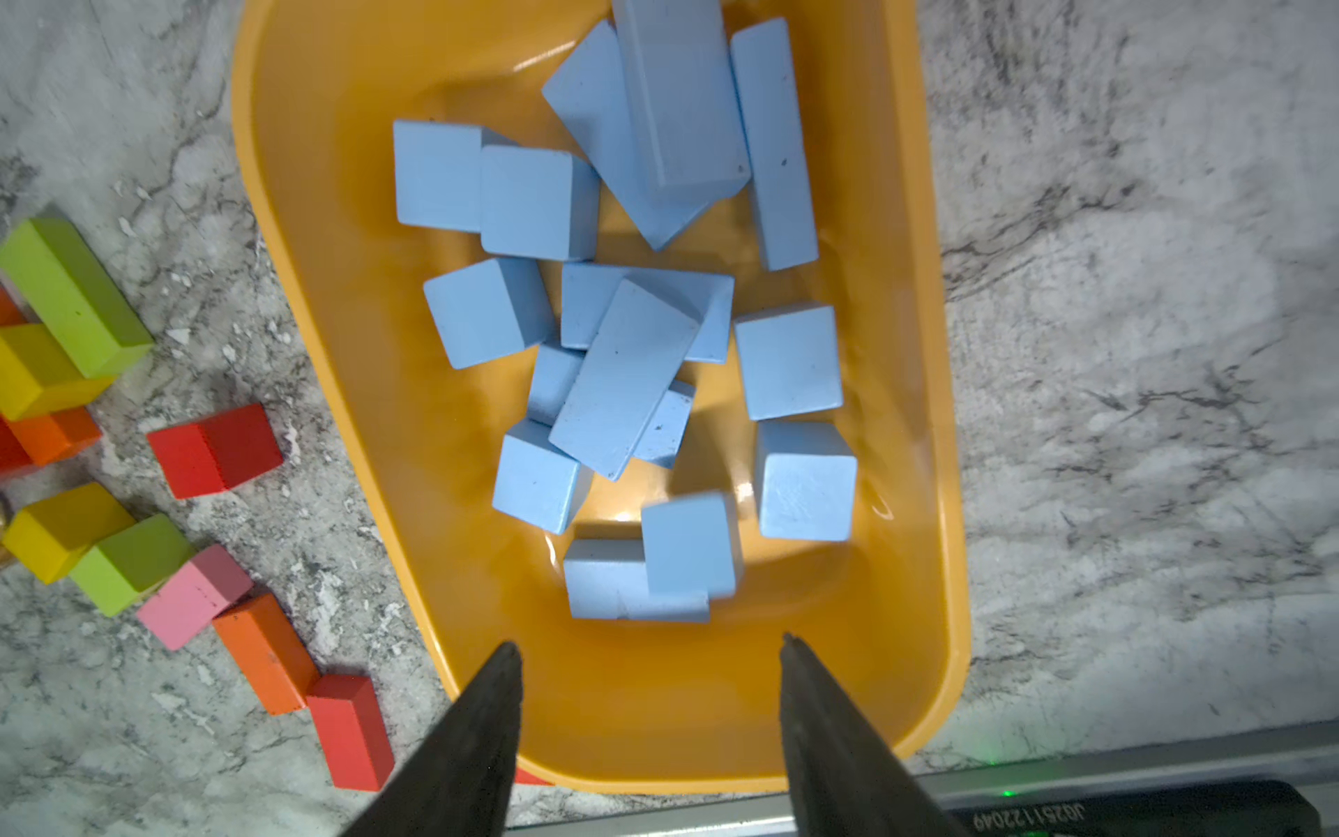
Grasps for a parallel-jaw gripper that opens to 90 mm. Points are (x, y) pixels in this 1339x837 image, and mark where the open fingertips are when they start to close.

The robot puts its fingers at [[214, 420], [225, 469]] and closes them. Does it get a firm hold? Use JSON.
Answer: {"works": false, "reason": "too_narrow"}

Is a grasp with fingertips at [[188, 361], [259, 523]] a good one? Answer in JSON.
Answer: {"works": true}

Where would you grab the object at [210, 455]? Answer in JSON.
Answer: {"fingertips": [[189, 407], [292, 475]]}

